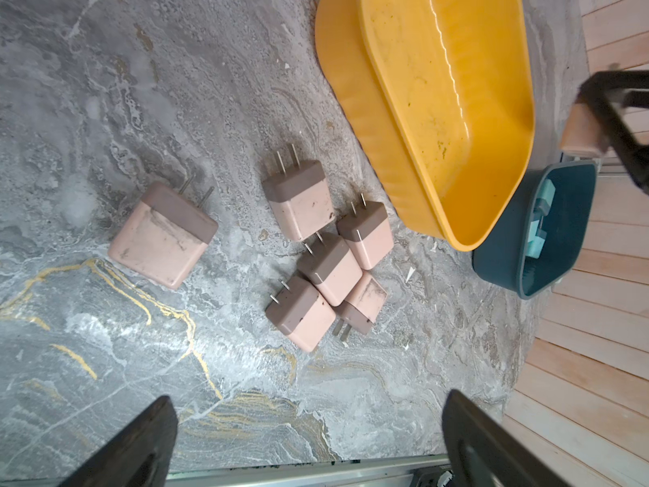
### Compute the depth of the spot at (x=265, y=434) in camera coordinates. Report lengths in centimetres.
about 23.9 centimetres

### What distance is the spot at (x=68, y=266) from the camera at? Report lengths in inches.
about 5.5 inches

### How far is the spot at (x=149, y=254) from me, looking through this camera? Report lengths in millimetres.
about 139 millimetres

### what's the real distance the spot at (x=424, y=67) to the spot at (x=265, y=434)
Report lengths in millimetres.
about 351 millimetres

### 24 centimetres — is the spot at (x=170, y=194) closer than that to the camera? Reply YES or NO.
YES

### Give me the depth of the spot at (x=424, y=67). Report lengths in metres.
about 0.270 metres

